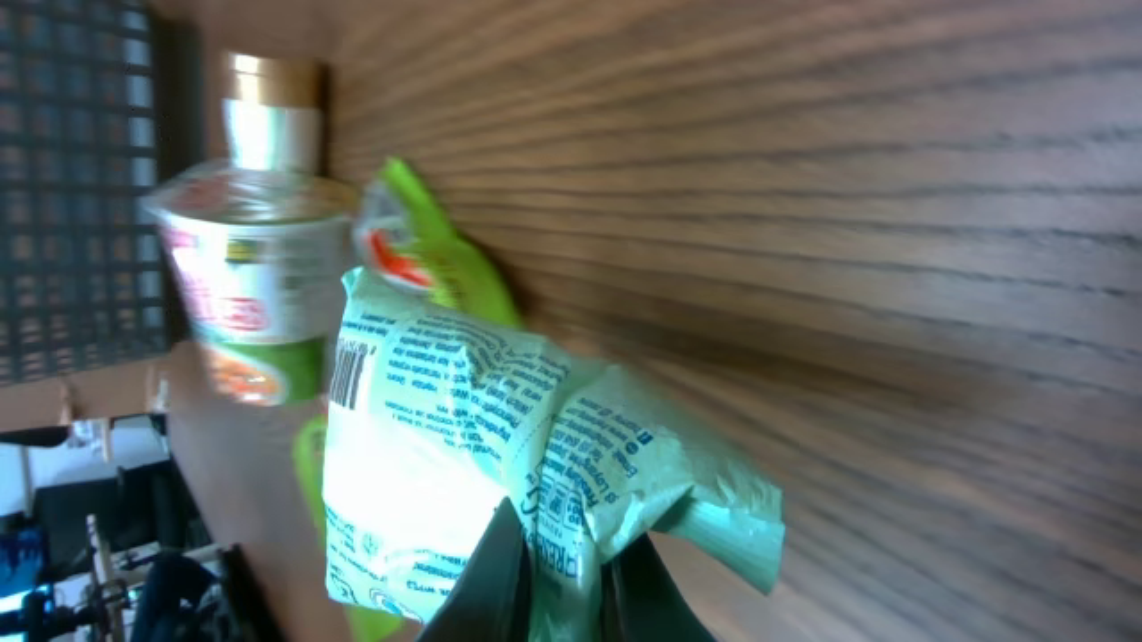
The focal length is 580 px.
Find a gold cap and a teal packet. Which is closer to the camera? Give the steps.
Gold cap: pixel (268, 81), depth ≈ 31.5 cm
Teal packet: pixel (477, 418), depth ≈ 9.5 cm
Compare the depths: 9.5 < 31.5
Closer: teal packet
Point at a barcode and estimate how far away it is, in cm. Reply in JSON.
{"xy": [359, 353], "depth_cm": 11.3}
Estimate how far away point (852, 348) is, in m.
0.136
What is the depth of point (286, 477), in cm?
46.0
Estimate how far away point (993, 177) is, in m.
0.113
